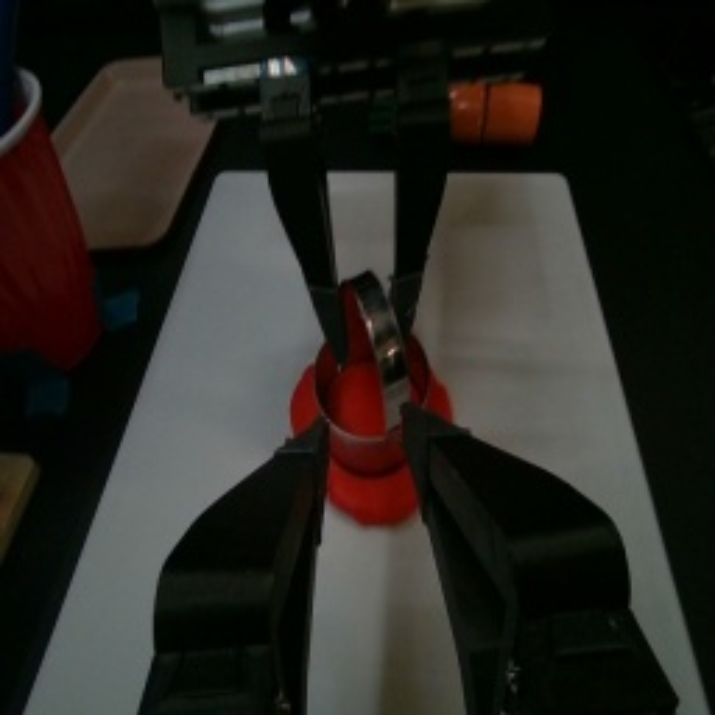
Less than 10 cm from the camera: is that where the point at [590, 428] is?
nope
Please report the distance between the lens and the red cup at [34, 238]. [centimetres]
It's about 20.7 cm away.
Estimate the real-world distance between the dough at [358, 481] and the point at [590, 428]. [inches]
I get 5.0 in.
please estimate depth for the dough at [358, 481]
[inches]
Estimated at 8.3 in.
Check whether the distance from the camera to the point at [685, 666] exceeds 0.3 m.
nope
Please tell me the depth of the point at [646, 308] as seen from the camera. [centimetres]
Looks like 27.1 cm.
